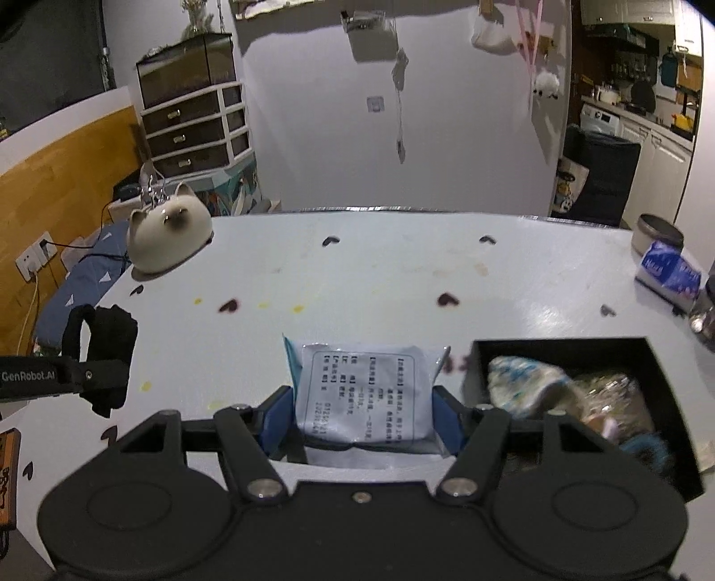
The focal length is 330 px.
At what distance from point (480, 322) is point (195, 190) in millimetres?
987

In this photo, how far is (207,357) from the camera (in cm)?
37.3

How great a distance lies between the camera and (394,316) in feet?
1.33

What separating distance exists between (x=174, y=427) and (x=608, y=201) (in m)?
1.58

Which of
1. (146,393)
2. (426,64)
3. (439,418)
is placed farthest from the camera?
(426,64)

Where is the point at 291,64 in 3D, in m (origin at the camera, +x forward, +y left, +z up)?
(0.907, 0.256, 0.856)

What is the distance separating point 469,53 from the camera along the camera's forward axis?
807 mm

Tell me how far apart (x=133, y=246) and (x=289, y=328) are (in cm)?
35.7

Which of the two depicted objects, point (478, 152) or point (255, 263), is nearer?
point (255, 263)

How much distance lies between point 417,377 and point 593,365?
0.861 feet

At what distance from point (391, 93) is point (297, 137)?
1.262 feet

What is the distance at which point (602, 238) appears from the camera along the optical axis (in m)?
0.51

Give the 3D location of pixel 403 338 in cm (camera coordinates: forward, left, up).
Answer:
(37.8, -4.5, -3.2)

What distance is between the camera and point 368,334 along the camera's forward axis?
0.39 metres

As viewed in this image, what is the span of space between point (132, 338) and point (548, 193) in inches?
53.00

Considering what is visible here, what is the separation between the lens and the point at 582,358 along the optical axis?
275 mm

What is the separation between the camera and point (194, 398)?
1.075ft

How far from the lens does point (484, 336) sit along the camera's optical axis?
0.37 meters

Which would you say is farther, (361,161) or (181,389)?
(361,161)

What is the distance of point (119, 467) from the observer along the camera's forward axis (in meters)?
0.05

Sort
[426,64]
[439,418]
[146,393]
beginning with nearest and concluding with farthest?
[439,418], [146,393], [426,64]

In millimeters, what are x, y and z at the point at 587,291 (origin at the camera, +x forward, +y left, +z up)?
(410, -329, 28)

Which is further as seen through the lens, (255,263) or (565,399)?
(255,263)
